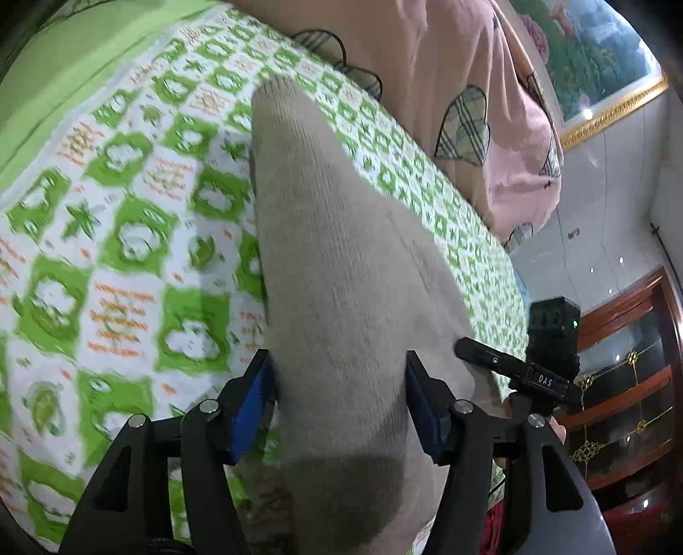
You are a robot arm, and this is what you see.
the depth at point <208, 293>?
[A] 13.8 cm
[B] 29.7 cm
[C] 20.3 cm
[A]
what depth is point <400, 366> at
[A] 20.1 cm
[B] 36.4 cm
[C] 11.1 cm
[C]
How far off is point <407, 357> from whoever took this picture?
[A] 7.6 cm
[B] 11.6 cm
[B]
Do you think point <351, 65> or point <168, 412> is closer to the camera?
[A] point <168, 412>
[B] point <351, 65>
[A]
Measure the straight-line distance from point <351, 65> to point <208, 293>.
[A] 153.7 cm
[B] 82.5 cm
[C] 286.5 cm
[D] 44.2 cm
[D]
Could you tell me how far apart point <283, 172> and point <400, 366> really are?
[A] 11.6 cm
[B] 6.4 cm
[A]
